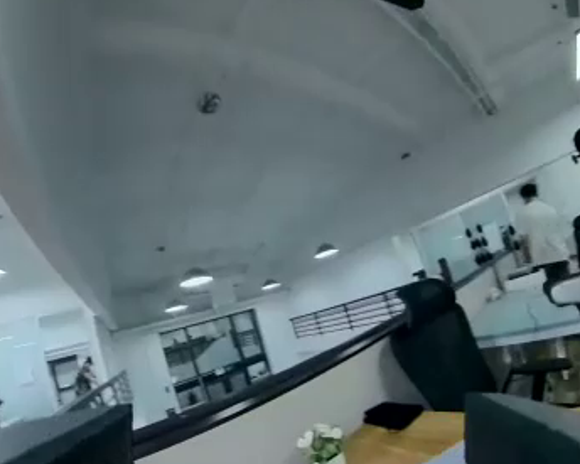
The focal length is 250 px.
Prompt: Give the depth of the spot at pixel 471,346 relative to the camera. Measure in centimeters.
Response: 90.7 centimeters

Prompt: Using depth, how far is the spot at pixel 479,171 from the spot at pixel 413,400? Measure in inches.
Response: 193.3 inches

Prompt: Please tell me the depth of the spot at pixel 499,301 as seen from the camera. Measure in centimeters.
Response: 159.7 centimeters

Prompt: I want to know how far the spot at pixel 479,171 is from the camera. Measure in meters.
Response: 4.193 meters

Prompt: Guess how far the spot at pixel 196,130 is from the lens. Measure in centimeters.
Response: 295.8 centimeters

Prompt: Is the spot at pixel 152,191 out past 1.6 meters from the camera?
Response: Yes

